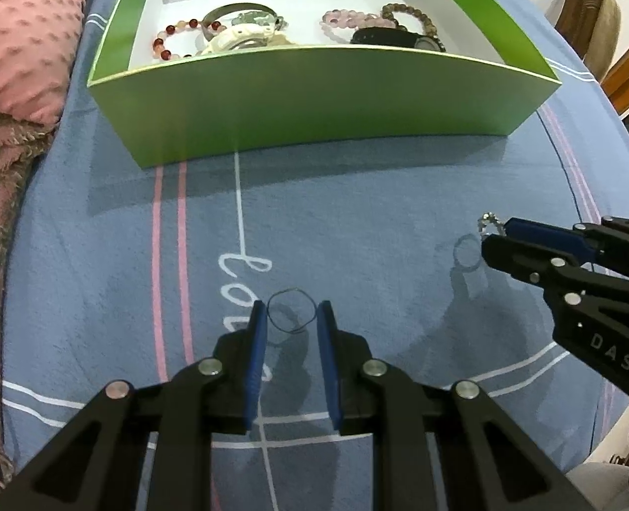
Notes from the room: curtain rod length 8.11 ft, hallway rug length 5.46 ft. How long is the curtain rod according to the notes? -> The curtain rod is 8.11 ft long.
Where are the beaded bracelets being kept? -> In the green box
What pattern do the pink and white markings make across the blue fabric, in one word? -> Lines
How far is pixel (379, 40) away from the green box at pixel (315, 99) in cm? Leave out the unit. -> 12.7
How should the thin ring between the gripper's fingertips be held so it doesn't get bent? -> Gently, with a light grip
What's the depth to the green box at pixel (315, 99) in cm? Leave out the unit. -> 13.4
